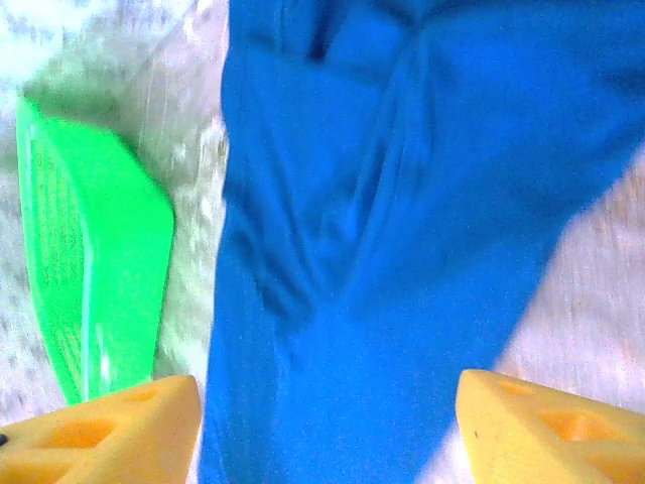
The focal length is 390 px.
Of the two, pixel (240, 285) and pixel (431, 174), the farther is pixel (240, 285).
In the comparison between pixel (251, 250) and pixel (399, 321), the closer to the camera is pixel (399, 321).
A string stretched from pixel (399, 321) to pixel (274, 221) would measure eleven centimetres.
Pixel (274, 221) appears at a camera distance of twenty-eight centimetres.
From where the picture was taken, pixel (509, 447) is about seven centimetres away.
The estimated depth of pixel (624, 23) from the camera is thirteen centimetres.
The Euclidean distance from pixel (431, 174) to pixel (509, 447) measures fourteen centimetres.
